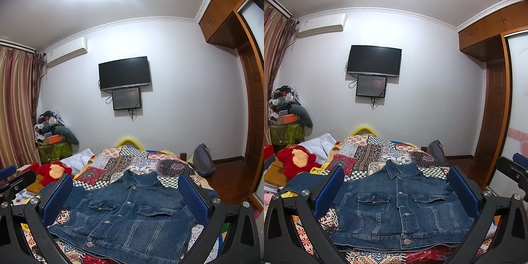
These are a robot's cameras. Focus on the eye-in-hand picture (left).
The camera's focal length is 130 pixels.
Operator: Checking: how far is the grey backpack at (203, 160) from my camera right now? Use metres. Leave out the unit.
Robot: 1.509
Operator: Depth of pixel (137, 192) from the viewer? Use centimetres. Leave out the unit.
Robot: 54.4
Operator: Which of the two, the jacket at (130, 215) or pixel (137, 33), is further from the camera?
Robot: pixel (137, 33)
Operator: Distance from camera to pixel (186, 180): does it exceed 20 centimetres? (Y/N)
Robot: N.
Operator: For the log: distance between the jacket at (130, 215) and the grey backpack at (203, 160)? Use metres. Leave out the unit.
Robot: 1.505
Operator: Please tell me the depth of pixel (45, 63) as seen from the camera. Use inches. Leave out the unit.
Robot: 70.7
